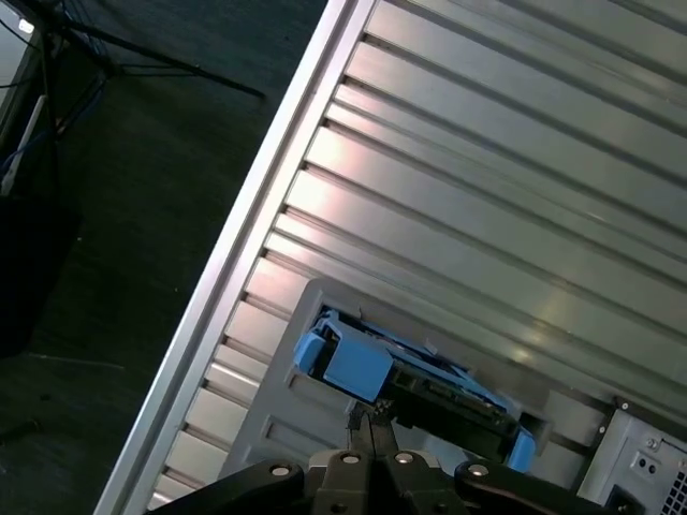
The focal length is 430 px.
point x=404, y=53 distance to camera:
353 millimetres
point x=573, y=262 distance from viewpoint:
351 millimetres
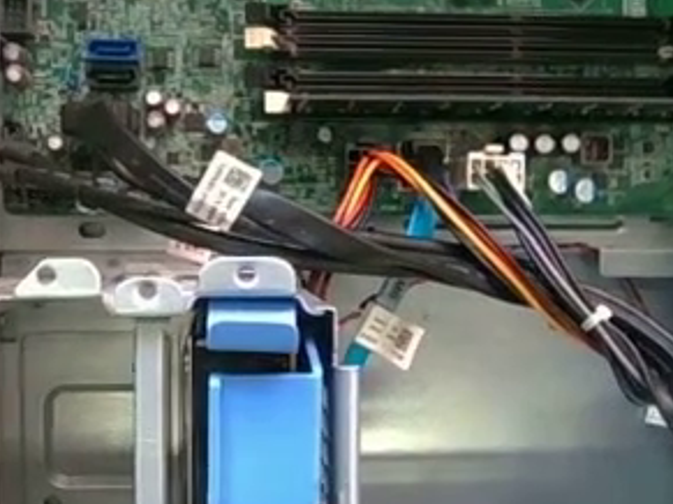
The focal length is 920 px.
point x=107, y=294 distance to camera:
165 millimetres
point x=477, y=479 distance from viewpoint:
338 millimetres
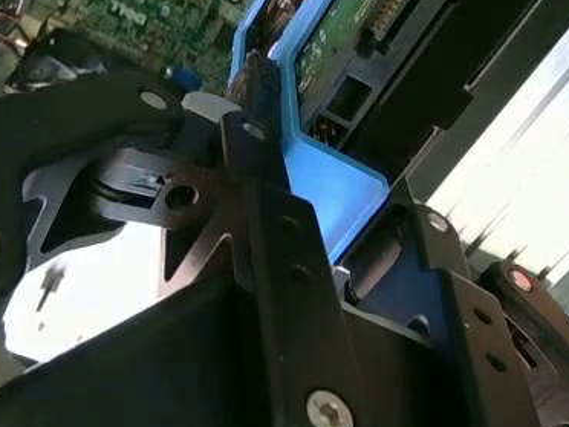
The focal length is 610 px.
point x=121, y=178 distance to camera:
104 millimetres
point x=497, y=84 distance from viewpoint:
283 millimetres
